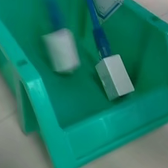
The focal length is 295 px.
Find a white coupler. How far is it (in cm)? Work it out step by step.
Pixel: (115, 76)
Edge pixels: (106, 57), (122, 95)
Size in pixels = sqrt((122 - 106)^2 + (95 - 57)^2) = 41 px
Physical size ≈ 3.4 cm
Distance from the camera = focal length * physical size / size in pixels = 295 * 3.4 / 41 = 24.5 cm
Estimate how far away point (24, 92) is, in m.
0.200
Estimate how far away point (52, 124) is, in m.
0.179
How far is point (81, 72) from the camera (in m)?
0.272
